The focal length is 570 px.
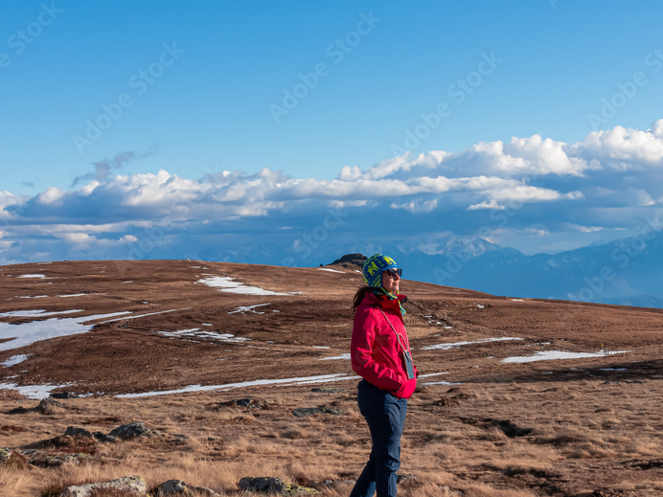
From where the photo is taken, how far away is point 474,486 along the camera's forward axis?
9.77 metres

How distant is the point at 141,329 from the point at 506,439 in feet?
148

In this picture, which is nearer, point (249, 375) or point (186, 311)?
point (249, 375)

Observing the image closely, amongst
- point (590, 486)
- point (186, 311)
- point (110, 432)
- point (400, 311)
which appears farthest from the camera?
point (186, 311)

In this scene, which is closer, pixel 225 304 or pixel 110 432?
pixel 110 432

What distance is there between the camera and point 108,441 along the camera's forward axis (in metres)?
16.6

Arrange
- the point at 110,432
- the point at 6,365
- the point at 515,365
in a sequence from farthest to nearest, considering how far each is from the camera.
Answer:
the point at 6,365 → the point at 515,365 → the point at 110,432

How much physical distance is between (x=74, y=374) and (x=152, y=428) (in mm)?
26337

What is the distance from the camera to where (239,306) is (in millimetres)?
64793

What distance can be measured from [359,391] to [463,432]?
40.7ft

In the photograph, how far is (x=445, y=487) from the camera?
981 centimetres

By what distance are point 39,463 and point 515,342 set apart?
40.9 meters

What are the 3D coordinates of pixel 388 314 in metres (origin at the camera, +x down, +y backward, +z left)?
(0.79, -6.67, -0.68)

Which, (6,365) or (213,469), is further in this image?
(6,365)

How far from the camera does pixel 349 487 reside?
33.0ft

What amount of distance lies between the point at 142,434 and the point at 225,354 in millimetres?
30025

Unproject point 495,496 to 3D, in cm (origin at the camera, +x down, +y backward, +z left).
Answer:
(407, -907, -269)

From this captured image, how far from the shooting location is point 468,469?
40.8 ft

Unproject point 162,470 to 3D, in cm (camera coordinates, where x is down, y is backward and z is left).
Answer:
(457, -1195, 343)

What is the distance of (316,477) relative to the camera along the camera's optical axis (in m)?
11.3

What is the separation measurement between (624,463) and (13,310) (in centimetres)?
7007

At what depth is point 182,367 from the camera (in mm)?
43515

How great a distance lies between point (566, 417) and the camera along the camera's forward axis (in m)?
18.8
